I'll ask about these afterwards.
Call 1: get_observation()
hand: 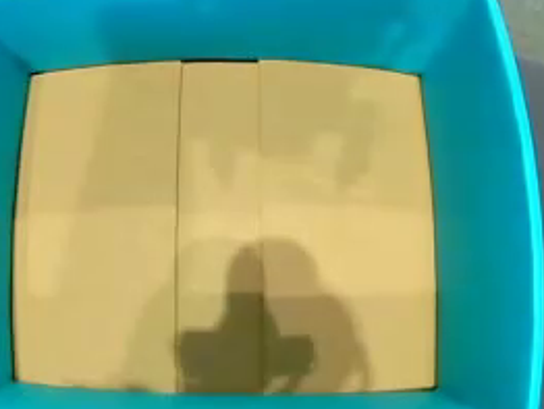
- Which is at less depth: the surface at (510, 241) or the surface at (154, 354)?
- The surface at (510, 241), I think.
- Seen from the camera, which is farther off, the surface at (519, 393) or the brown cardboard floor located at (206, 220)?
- The brown cardboard floor located at (206, 220) is farther.
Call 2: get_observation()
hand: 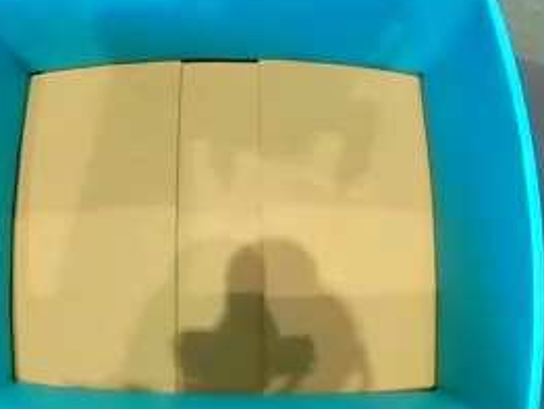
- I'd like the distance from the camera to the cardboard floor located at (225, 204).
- It's 34.4 cm away.
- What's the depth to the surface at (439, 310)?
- Roughly 33.6 cm from the viewpoint.
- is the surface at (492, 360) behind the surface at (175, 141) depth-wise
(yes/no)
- No
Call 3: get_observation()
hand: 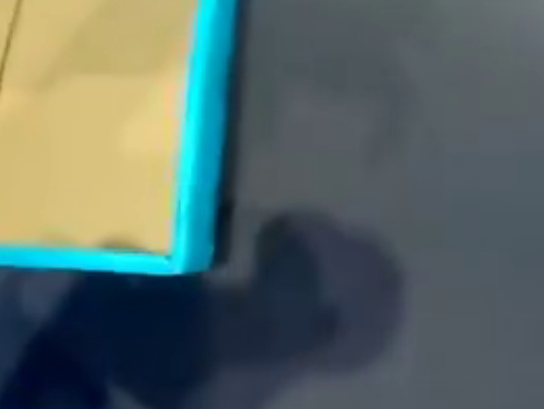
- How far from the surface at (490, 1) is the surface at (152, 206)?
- They're about 38.8 cm apart.
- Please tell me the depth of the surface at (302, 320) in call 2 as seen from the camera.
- I'd estimate 33.0 cm.
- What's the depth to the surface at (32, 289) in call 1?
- 31.9 cm, roughly.
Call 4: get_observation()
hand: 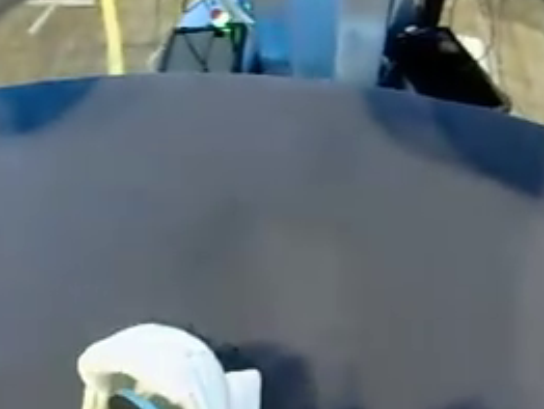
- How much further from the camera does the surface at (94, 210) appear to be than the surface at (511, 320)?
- by 6.3 cm
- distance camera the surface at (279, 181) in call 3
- Estimated at 34.7 cm.
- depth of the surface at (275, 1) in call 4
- The depth is 65.2 cm.
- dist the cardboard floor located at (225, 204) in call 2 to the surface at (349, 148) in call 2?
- The distance is about 11.3 cm.
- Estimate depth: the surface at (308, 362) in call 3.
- Its depth is about 33.1 cm.
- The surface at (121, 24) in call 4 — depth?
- It's 162.0 cm away.
